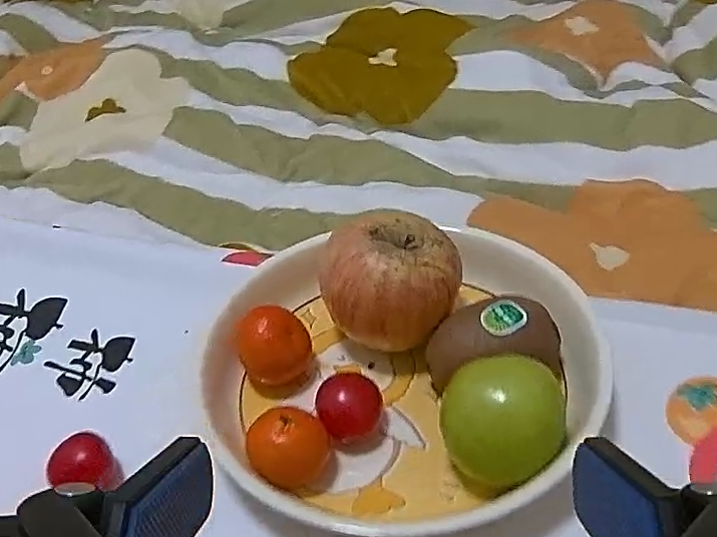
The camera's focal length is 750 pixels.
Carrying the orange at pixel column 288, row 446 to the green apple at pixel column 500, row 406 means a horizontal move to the right in the frame.
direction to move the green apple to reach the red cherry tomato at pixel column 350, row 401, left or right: left
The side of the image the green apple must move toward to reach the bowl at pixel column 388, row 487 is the left.
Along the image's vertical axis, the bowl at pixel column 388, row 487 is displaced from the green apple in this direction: down.
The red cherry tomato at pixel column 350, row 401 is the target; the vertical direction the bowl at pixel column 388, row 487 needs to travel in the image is up.
